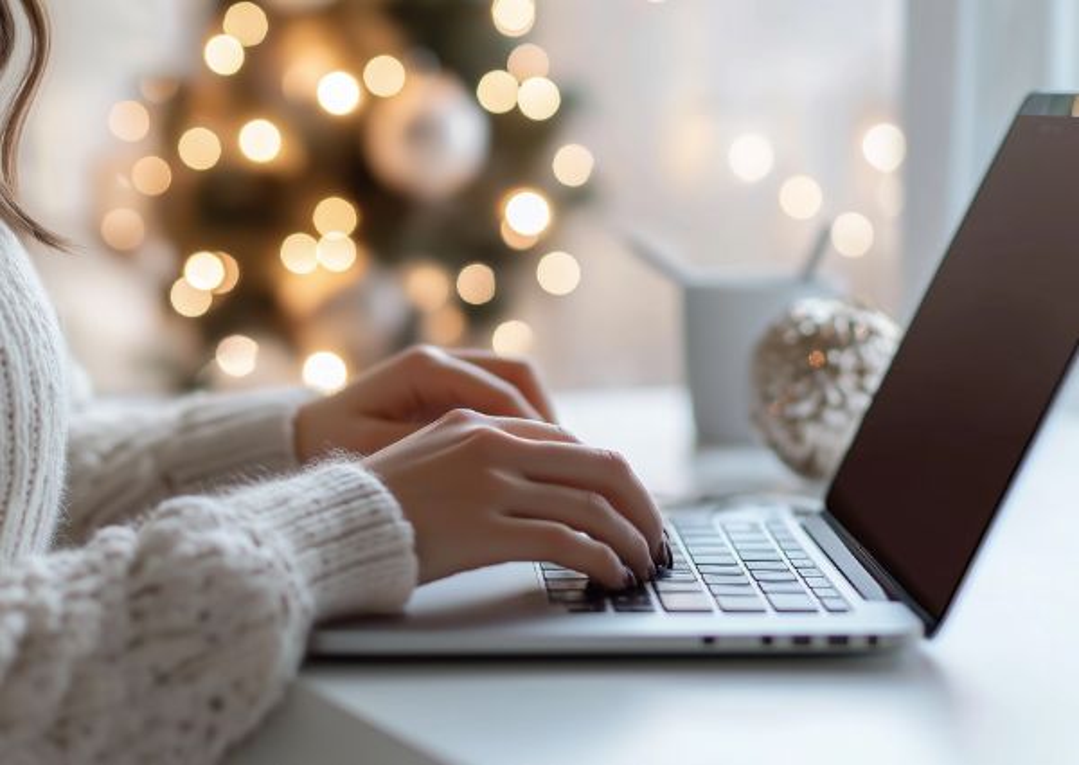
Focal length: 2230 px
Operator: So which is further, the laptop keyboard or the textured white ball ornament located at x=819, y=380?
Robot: the textured white ball ornament
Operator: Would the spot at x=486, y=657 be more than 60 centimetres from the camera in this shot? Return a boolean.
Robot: true
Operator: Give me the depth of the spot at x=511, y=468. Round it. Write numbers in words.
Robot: eighty-seven centimetres
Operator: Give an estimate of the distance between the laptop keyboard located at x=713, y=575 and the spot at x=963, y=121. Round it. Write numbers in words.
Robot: sixty-three centimetres
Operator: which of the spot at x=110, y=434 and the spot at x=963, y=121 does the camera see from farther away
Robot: the spot at x=963, y=121
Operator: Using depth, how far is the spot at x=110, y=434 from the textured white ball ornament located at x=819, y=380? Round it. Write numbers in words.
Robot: thirty-seven centimetres
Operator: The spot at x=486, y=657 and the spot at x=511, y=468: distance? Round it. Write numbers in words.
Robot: eight centimetres
